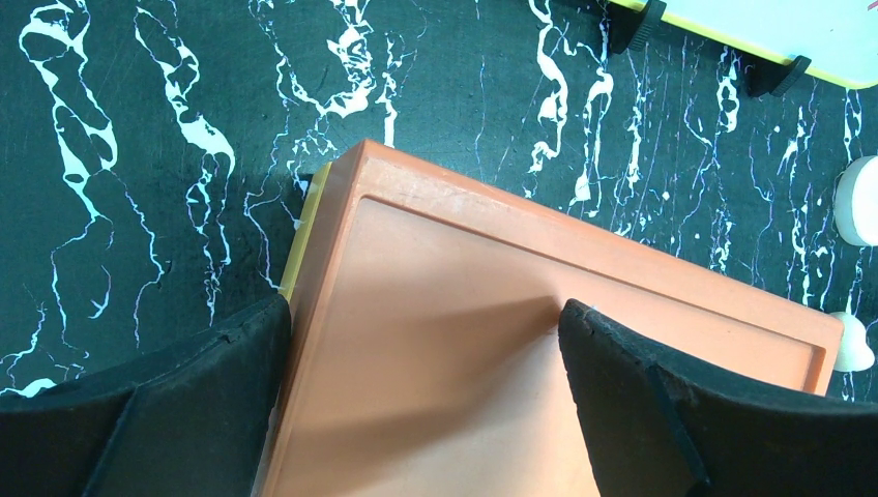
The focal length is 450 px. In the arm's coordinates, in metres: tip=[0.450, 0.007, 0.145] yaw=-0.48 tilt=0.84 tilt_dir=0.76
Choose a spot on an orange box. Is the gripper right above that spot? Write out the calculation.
Orange box: pixel (437, 268)
Going straight down, the gripper lands at: (423, 306)
Offset right in the image ≈ -0.001 m
Offset up in the image ≈ 0.014 m
Image right, in the arm's axes = (cos(yaw), sin(yaw)) = (cos(-0.48), sin(-0.48)) = (0.887, -0.462)
Image up, in the arm's axes = (-sin(yaw), cos(yaw)) = (0.462, 0.887)
Move = offset right × image right + offset up × image up = -0.001 × (0.887, -0.462) + 0.014 × (0.462, 0.887) = (0.006, 0.013) m
New position = tip + move = (0.450, 0.007) + (0.006, 0.013) = (0.456, 0.020) m
Distance to move = √(0.006² + 0.013²) = 0.014 m
Lined up (within 0.02 m)? 0.014 < 0.02, so yes
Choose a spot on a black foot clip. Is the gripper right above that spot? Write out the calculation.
Black foot clip: pixel (632, 25)
Going straight down, the gripper lands at: (423, 306)
Offset right in the image ≈ 0.187 m
Offset up in the image ≈ 0.156 m
Image right, in the arm's axes = (cos(yaw), sin(yaw)) = (cos(-0.48), sin(-0.48)) = (0.887, -0.462)
Image up, in the arm's axes = (-sin(yaw), cos(yaw)) = (0.462, 0.887)
Move = offset right × image right + offset up × image up = 0.187 × (0.887, -0.462) + 0.156 × (0.462, 0.887) = (0.238, 0.052) m
New position = tip + move = (0.450, 0.007) + (0.238, 0.052) = (0.688, 0.059) m
Distance to move = √(0.238² + 0.052²) = 0.244 m
Lined up (within 0.02 m)? 0.244 ≥ 0.02, so no
